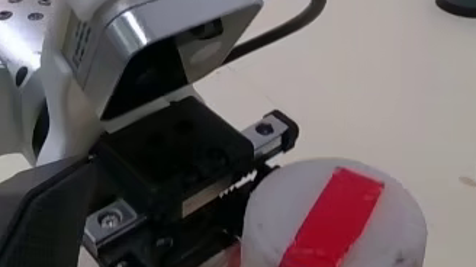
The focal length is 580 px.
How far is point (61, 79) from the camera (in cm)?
16.0
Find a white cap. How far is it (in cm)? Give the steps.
Pixel: (334, 231)
Edge pixels: (243, 242), (421, 264)
Apparent size = sqrt((421 - 243)^2 + (264 - 242)^2) = 179 px
Physical size: about 3.6 cm
Distance from the camera = focal length * physical size / apparent size = 580 * 3.6 / 179 = 11.7 cm
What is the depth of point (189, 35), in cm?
13.5
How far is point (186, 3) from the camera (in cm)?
13.1
